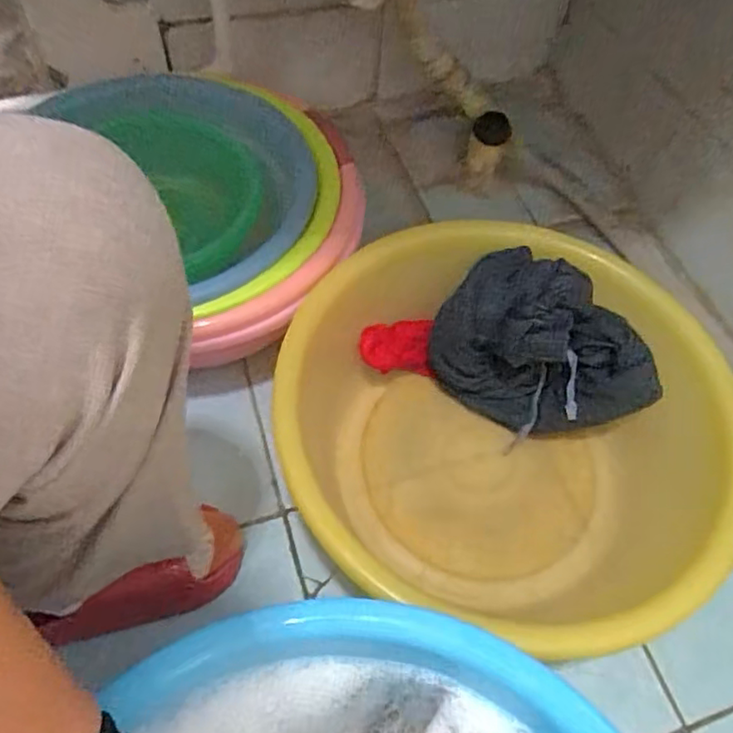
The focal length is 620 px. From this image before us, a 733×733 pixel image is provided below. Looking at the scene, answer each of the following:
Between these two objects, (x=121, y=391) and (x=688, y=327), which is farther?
(x=688, y=327)

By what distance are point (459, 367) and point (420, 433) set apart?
0.094m

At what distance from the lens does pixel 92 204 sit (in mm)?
228

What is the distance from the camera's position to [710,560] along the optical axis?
49.3 centimetres

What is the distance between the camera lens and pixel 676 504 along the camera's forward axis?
0.622m

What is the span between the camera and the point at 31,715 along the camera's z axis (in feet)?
0.885

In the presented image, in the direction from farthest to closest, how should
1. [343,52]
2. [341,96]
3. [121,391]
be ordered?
[341,96], [343,52], [121,391]

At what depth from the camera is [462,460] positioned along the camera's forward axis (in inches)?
27.42

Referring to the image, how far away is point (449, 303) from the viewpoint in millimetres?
667

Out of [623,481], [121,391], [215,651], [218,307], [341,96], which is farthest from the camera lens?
[341,96]

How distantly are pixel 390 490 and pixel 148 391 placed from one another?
413mm

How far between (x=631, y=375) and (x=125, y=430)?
0.528 meters

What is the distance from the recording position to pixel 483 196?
949 millimetres

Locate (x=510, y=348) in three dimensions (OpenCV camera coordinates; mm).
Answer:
(149, -19, 648)

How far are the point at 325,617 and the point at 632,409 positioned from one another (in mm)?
411

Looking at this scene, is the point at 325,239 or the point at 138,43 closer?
the point at 325,239

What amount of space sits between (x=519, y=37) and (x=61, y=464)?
1.044 meters

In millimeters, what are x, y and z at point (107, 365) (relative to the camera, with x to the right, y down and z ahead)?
(-105, -1, 253)

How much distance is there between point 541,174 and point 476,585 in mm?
597

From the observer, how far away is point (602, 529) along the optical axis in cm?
63.5

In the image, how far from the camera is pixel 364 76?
0.934 meters

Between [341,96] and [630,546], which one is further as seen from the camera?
[341,96]

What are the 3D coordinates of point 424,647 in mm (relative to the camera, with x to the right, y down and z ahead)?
(39, 191, 424)
